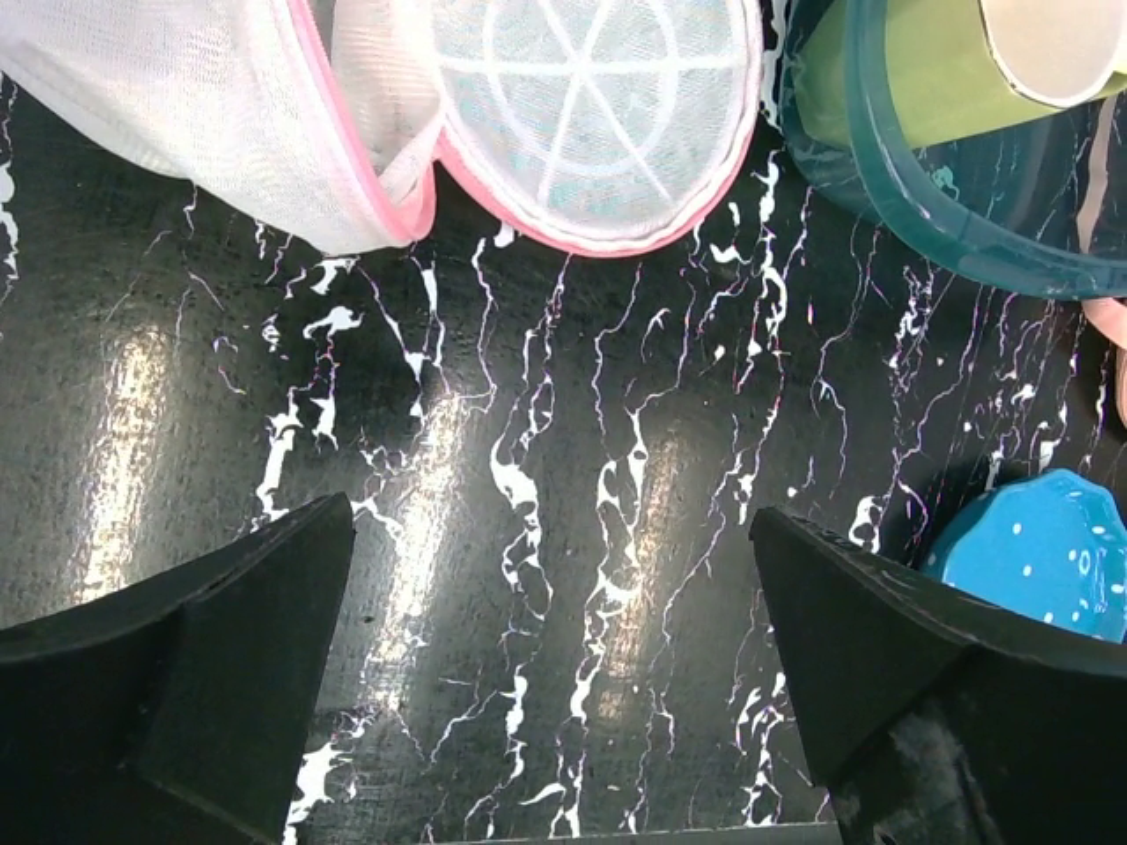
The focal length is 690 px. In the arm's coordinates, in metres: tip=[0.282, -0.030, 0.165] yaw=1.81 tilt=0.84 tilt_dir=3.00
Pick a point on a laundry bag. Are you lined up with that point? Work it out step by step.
Laundry bag: pixel (592, 122)
Going straight down, the gripper lands at: (419, 437)
Offset right in the image ≈ 0.075 m
Offset up in the image ≈ 0.137 m
Image right, in the arm's axes = (cos(yaw), sin(yaw)) = (cos(1.81), sin(1.81)) = (-0.237, 0.972)
Image up, in the arm's axes = (-sin(yaw), cos(yaw)) = (-0.972, -0.237)
Move = offset right · image right + offset up · image up = 0.075 · (-0.237, 0.972) + 0.137 · (-0.972, -0.237) = (-0.151, 0.040) m
New position = tip + move = (0.282, -0.030) + (-0.151, 0.040) = (0.131, 0.010) m
Length of the move = √((-0.151)² + 0.040²) = 0.156 m
Lined up (within 0.02 m)? 0.156 ≥ 0.02, so no
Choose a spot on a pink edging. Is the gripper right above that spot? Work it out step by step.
Pink edging: pixel (397, 220)
Going straight down, the gripper lands at: (419, 437)
Offset right in the image ≈ -0.019 m
Offset up in the image ≈ 0.077 m
Image right, in the arm's axes = (cos(yaw), sin(yaw)) = (cos(1.81), sin(1.81)) = (-0.237, 0.972)
Image up, in the arm's axes = (-sin(yaw), cos(yaw)) = (-0.972, -0.237)
Move = offset right · image right + offset up · image up = -0.019 · (-0.237, 0.972) + 0.077 · (-0.972, -0.237) = (-0.070, -0.037) m
New position = tip + move = (0.282, -0.030) + (-0.070, -0.037) = (0.212, -0.067) m
Length of the move = √((-0.070)² + (-0.037)²) = 0.079 m
Lined up (within 0.02 m)? 0.079 ≥ 0.02, so no
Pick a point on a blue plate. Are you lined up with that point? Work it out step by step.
Blue plate: pixel (1039, 546)
Going straight down, the gripper lands at: (419, 437)
Offset right in the image ≈ 0.400 m
Offset up in the image ≈ -0.083 m
Image right, in the arm's axes = (cos(yaw), sin(yaw)) = (cos(1.81), sin(1.81)) = (-0.237, 0.972)
Image up, in the arm's axes = (-sin(yaw), cos(yaw)) = (-0.972, -0.237)
Move = offset right · image right + offset up · image up = 0.400 · (-0.237, 0.972) + (-0.083) · (-0.972, -0.237) = (-0.014, 0.408) m
New position = tip + move = (0.282, -0.030) + (-0.014, 0.408) = (0.268, 0.378) m
Length of the move = √((-0.014)² + 0.408²) = 0.408 m
Lined up (within 0.02 m)? 0.408 ≥ 0.02, so no
